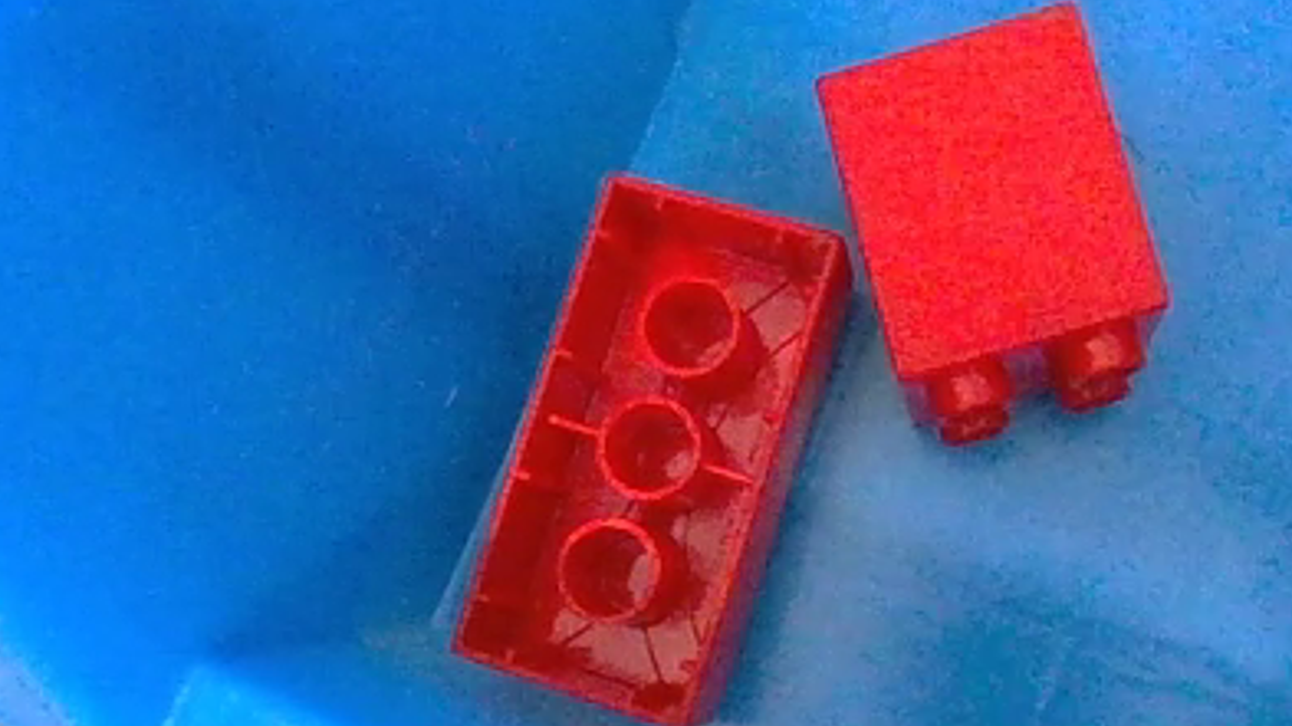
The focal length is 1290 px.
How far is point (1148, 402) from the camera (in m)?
0.173
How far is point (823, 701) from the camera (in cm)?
17.4
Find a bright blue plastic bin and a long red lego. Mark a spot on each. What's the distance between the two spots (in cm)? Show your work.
Bright blue plastic bin: pixel (175, 146), depth ≈ 10.6 cm
Long red lego: pixel (688, 363), depth ≈ 16.5 cm
Difference across the image ≈ 4.0 cm
Depth difference = 16.5 - 10.6 = 5.9 cm
Distance = sqrt(difference across the image^2 + depth difference^2) = sqrt(4.0^2 + 5.9^2) = 7.1 cm
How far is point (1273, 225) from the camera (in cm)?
17.3
